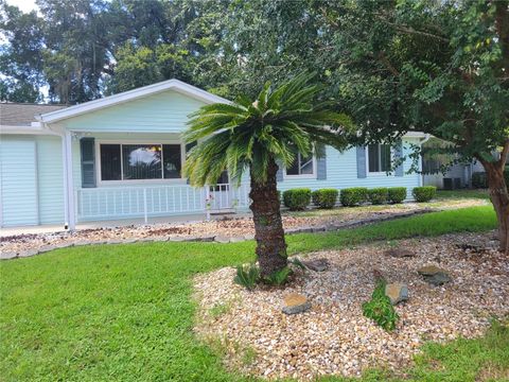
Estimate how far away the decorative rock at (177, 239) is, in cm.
707.8
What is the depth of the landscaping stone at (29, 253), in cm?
649.6
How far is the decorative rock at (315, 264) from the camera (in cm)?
478.7
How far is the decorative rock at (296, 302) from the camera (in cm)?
369.1
